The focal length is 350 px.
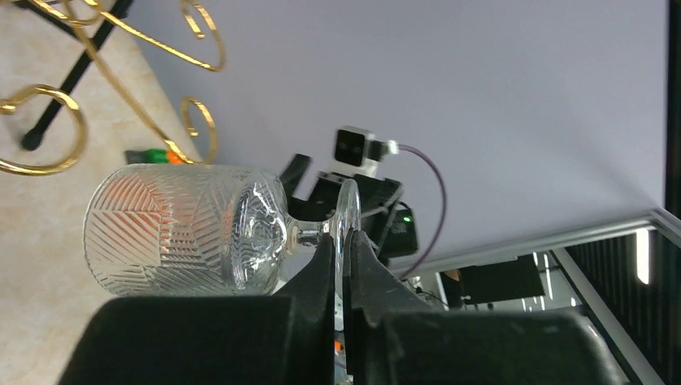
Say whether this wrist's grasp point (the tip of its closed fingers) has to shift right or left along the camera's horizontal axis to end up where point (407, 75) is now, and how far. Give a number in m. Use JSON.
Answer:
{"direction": "right", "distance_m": 0.125}

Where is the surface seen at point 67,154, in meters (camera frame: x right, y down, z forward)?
(-0.397, -0.055, 0.489)

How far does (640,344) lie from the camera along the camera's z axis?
122.97 inches

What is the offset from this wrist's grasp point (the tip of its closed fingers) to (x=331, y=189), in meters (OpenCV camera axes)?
(-0.017, -0.023, 0.260)

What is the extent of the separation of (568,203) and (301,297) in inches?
34.29

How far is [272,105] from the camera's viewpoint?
0.777 metres

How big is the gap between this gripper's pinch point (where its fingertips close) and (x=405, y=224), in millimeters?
300

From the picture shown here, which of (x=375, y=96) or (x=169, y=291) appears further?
(x=375, y=96)

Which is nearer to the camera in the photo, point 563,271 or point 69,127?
point 69,127

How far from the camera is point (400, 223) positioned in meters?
0.436

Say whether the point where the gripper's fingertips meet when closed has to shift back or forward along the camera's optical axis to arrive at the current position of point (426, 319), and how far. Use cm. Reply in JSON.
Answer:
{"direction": "back", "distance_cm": 11.6}

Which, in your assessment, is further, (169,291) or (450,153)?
(450,153)

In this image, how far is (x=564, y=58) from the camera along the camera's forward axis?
0.647 metres

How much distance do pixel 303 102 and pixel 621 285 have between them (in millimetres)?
3859

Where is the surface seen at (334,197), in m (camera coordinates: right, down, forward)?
(-0.014, 0.006, 0.404)

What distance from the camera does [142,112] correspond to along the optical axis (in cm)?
64.5

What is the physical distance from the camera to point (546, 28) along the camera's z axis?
0.628 m

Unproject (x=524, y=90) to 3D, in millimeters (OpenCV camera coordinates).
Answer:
(354, -203, 682)

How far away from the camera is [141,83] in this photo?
663mm

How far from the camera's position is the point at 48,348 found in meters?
0.407

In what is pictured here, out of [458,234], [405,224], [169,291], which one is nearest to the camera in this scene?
[169,291]

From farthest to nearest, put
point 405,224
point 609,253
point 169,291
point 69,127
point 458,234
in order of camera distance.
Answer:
point 609,253
point 458,234
point 69,127
point 405,224
point 169,291

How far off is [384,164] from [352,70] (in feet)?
0.716

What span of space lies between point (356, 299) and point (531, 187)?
0.811m

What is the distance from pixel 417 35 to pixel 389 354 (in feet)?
2.373

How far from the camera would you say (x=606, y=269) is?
11.317ft

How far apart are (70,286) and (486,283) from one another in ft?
3.025
